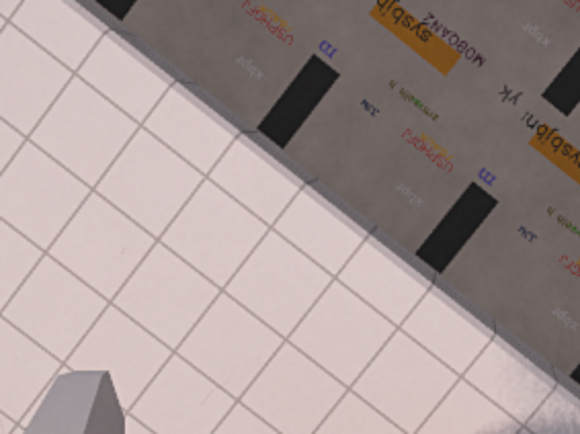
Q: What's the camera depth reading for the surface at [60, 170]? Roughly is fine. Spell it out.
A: thirty-three centimetres
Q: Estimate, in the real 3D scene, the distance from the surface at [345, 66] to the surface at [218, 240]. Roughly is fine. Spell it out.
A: eighty-six centimetres
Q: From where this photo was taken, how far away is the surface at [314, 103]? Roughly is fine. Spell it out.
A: one hundred seventeen centimetres
